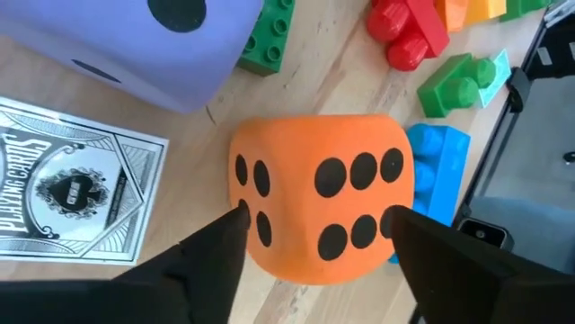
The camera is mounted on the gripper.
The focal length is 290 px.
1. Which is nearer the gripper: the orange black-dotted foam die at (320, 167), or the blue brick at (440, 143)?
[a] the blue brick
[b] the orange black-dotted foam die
[b] the orange black-dotted foam die
